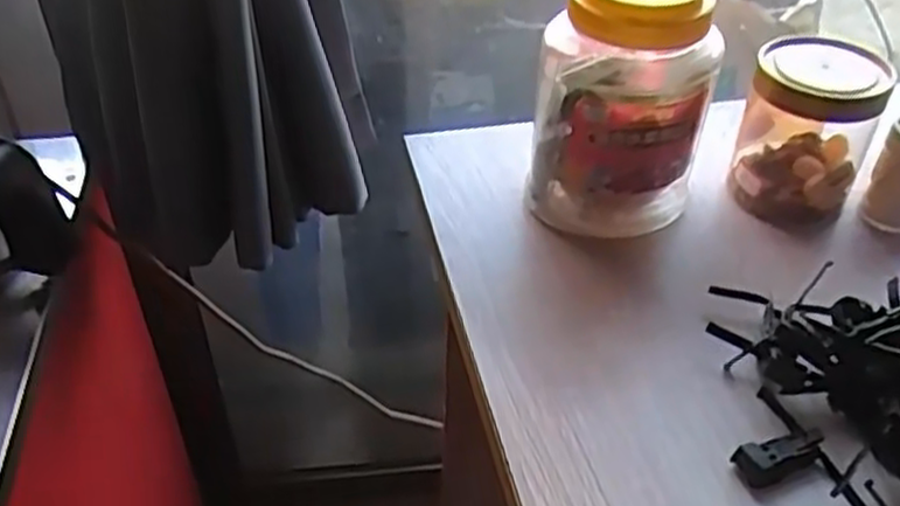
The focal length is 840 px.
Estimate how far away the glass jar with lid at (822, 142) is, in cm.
59.1
